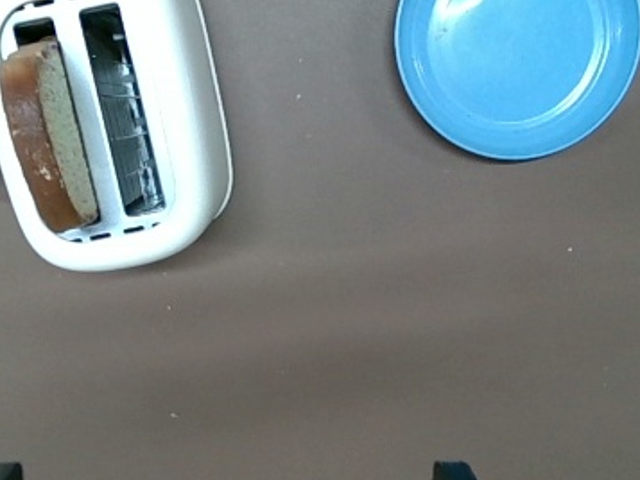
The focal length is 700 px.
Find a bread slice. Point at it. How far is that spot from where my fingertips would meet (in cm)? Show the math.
Where the fingertips would meet: pixel (231, 477), depth ≈ 16.4 cm
Bread slice: pixel (31, 77), depth ≈ 36.1 cm
Forward = object depth − fingertip depth = 36.1 − 16.4 = 19.7 cm
Right of the fingertips ≈ -11.6 cm
Down from the fingertips ≈ -13.4 cm
Total distance = √(forward² + right² + down²) = √(19.7² + (-11.6)² + (-13.4)²) = 26.5 cm
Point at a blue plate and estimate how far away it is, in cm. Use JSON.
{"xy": [522, 9], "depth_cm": 56.3}
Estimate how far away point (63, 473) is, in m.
0.64
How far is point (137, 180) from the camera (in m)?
0.46
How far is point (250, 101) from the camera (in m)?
0.58
